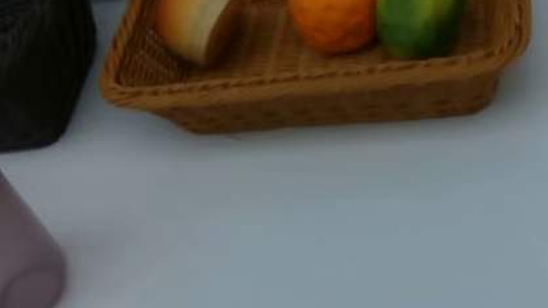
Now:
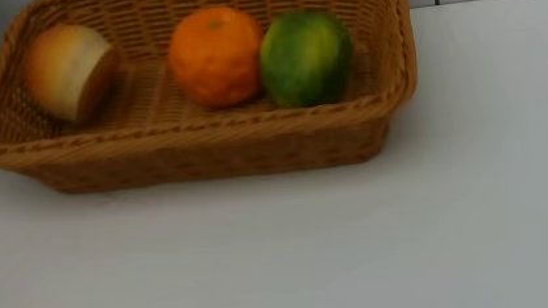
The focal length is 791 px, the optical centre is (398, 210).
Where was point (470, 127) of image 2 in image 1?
out of view
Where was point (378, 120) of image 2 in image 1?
[490, 74]
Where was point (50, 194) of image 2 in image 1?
[180, 132]
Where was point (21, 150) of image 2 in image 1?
[155, 93]
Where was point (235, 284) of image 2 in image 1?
[345, 229]
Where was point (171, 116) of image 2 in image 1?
[290, 61]
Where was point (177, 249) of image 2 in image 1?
[293, 192]
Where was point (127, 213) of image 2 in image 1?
[248, 155]
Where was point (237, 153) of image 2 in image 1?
[351, 101]
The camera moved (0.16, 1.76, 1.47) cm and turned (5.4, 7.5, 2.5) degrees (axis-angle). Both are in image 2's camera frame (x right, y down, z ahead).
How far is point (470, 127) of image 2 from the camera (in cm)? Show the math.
Same point in image 1: out of view, so can't triangulate
Depth ≈ 57.3 cm
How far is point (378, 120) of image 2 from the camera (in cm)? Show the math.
Same point in image 1: (490, 74)
Lens distortion: small
Corrected for the turn = (490, 74) rotated by (-5.4, -7.5, -2.5) degrees = (381, 149)
Parallax in y = 149 − 120 = 29 px
Pixels from centre = 149 − 210 = -61 px
Depth = (focal length × move down − pixels from centre × move ahead) / parallax = (791 × 1.76 − (-61) × 1.47) / 29 = (1392.16 − (-89.67)) / 29 = 1481.83 / 29 = 51.1 cm
